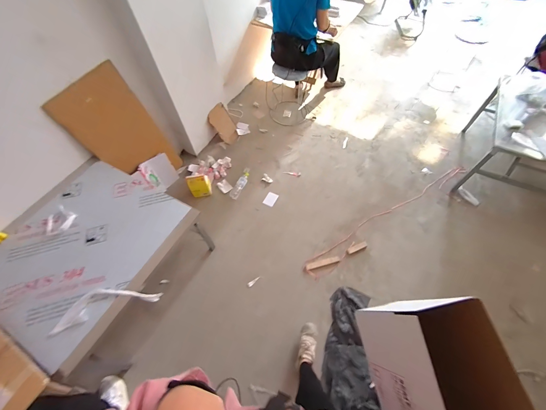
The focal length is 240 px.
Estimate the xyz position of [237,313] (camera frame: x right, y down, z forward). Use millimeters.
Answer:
(-216, 665, 1480)

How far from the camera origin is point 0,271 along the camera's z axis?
1079 millimetres

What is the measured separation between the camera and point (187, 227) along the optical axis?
46.45 inches

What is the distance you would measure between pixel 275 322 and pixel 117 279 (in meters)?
0.887

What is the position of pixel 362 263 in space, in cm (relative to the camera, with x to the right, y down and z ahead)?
(60.0, 38.9, 161.1)

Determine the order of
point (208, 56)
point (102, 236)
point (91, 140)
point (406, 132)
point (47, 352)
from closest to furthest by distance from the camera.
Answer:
point (47, 352) → point (102, 236) → point (91, 140) → point (208, 56) → point (406, 132)

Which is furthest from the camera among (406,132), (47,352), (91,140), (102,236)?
(406,132)

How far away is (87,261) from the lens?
43.83 inches

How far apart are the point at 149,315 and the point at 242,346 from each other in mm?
581

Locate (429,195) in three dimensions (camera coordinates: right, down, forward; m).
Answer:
(1.239, -0.071, 1.900)

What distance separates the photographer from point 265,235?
1710mm

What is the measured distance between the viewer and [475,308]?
453mm

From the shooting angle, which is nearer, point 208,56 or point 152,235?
point 152,235

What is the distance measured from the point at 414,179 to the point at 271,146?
1.230 meters

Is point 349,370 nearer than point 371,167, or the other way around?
point 349,370

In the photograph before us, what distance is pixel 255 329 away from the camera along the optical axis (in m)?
1.443

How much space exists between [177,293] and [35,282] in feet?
2.222

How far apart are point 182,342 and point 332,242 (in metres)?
1.129

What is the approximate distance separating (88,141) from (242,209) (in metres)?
1.075

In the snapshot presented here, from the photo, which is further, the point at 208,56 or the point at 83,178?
the point at 208,56

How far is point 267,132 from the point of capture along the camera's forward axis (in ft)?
7.407

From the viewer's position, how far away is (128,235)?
119.0cm

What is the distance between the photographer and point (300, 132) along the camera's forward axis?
2266mm
